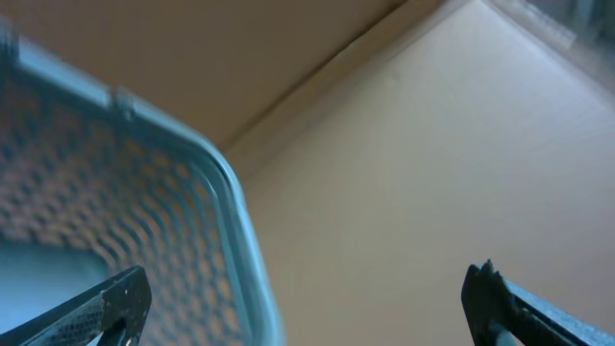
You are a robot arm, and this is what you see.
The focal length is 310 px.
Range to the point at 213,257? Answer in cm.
38.5
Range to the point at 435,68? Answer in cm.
62.3
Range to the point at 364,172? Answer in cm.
63.1
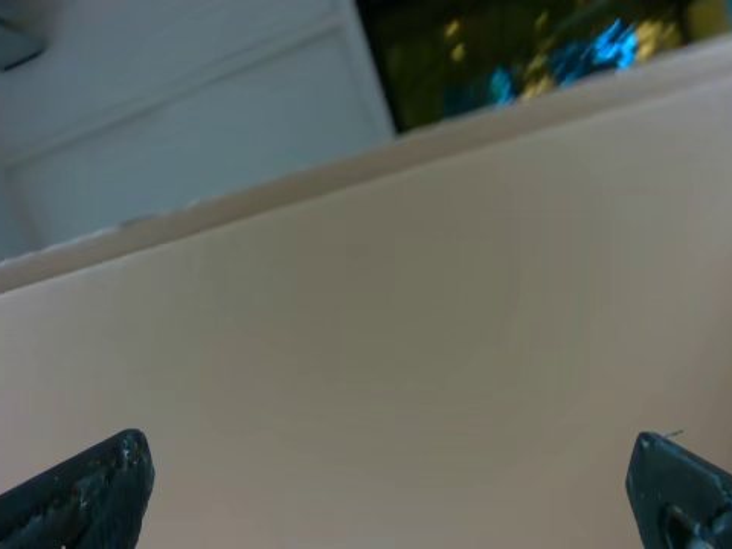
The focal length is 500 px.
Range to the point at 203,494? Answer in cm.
57.7
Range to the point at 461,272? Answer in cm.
50.7
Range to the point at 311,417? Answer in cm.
54.6
